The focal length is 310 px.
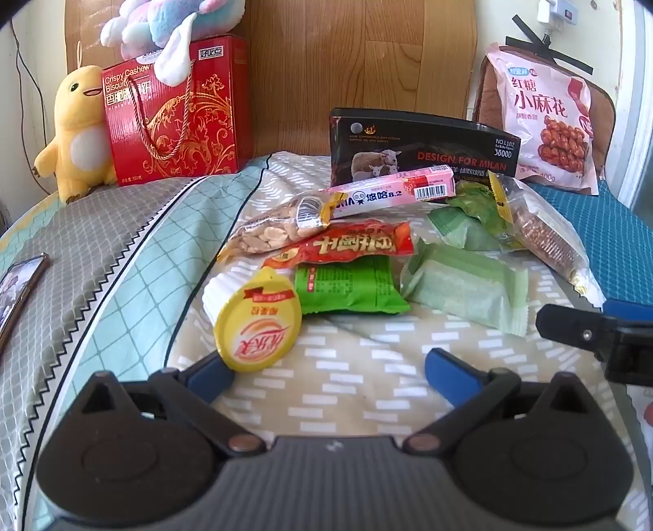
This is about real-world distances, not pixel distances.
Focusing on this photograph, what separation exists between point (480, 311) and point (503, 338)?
0.85 inches

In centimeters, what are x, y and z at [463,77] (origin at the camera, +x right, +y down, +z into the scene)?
(20.9, -32.9, 37.9)

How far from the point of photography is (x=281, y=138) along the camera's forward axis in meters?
0.450

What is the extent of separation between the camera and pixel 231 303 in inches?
4.86

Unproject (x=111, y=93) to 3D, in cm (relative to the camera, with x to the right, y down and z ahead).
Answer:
(-31.8, -26.8, 28.1)

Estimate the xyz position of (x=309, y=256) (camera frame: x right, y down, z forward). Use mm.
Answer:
(-14, -14, 171)

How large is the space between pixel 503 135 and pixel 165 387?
33.2 cm

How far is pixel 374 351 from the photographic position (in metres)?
0.151

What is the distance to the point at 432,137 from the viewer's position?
25.5cm

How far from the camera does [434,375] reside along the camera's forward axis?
5.06 inches

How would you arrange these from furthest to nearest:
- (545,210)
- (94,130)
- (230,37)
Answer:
(94,130), (230,37), (545,210)

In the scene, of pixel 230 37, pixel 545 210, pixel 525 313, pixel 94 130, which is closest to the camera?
pixel 525 313

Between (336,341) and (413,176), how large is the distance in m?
0.150

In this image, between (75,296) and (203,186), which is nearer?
(75,296)

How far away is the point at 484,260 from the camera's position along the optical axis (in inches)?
7.14

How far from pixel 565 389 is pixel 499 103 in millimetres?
499

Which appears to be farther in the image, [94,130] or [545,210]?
[94,130]

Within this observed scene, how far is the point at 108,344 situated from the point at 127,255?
0.091 m

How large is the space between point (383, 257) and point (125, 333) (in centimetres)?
16.7

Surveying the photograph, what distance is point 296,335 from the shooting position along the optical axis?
0.504ft

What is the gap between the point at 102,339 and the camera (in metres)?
0.148

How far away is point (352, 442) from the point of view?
2.34 inches

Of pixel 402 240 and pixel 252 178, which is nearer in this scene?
pixel 402 240
